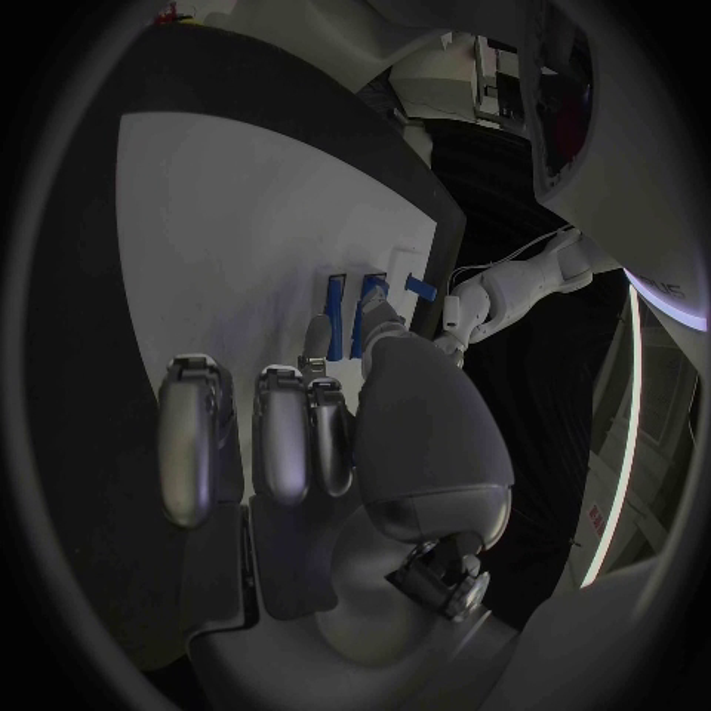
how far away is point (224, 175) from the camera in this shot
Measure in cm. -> 6.8 cm
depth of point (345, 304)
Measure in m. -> 0.159 m
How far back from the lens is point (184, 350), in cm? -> 8.2 cm
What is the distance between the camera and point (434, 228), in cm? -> 30.4 cm
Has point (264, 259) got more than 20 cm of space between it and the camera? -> no
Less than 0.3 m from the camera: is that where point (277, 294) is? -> yes
